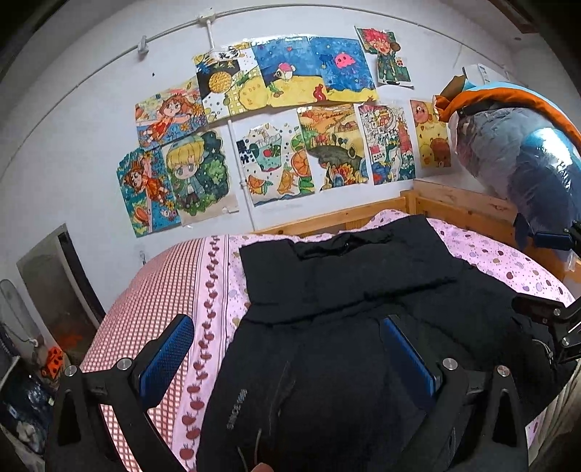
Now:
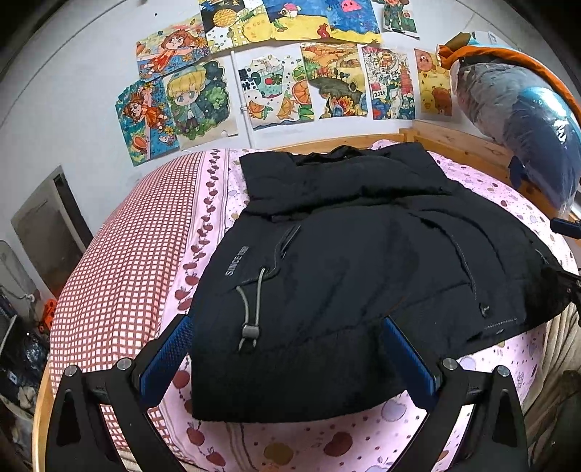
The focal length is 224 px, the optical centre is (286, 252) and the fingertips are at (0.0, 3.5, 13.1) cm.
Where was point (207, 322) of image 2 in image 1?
[213, 469]
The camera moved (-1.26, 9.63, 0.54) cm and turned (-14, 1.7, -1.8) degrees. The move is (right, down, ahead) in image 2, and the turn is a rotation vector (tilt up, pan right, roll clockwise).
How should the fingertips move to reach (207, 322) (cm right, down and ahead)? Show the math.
In image 1: (213, 469)
Lens distortion: too large to triangulate
Depth: about 13.7 cm
Right of the camera: about -5.2 cm
Down from the camera: about 4.6 cm
Offset = (right, down, depth) - fingertips = (-5.2, 4.6, 13.7) - (0.0, 3.5, 13.1) = (-5.2, 1.1, 0.6) cm
Between the fingers? no
